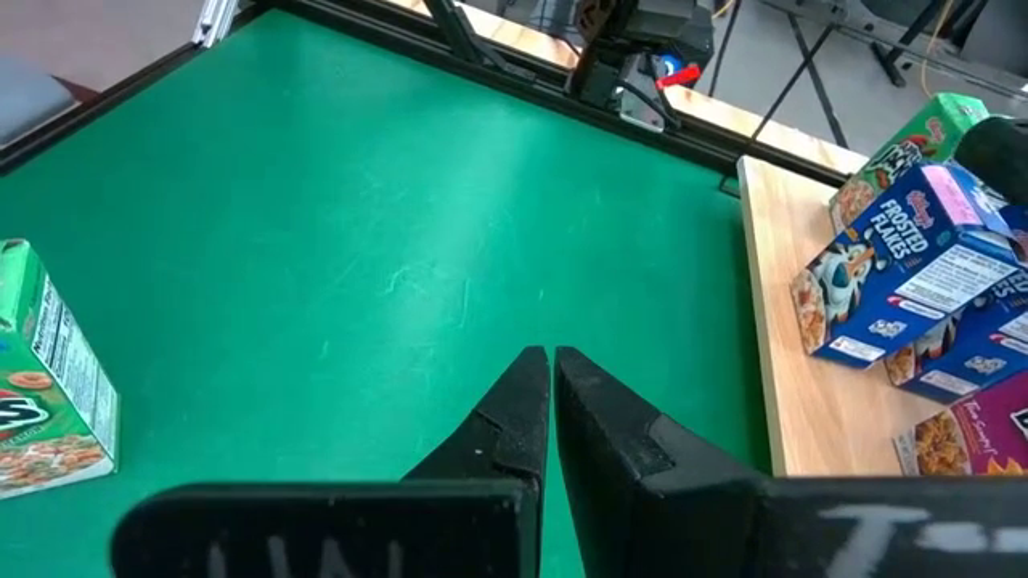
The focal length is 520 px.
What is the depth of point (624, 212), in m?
0.48
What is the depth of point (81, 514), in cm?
23.5
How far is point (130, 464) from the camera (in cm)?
25.2
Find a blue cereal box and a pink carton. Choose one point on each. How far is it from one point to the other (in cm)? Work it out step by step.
Blue cereal box: at (926, 249), depth ≈ 28.8 cm
Pink carton: at (969, 442), depth ≈ 27.9 cm
Gap across the image ≈ 10.6 cm
Depth gap = 28.8 − 27.9 = 0.9 cm
Distance = √(gap across the image² + depth gap²) = √(10.6² + 0.9²) = 10.6 cm
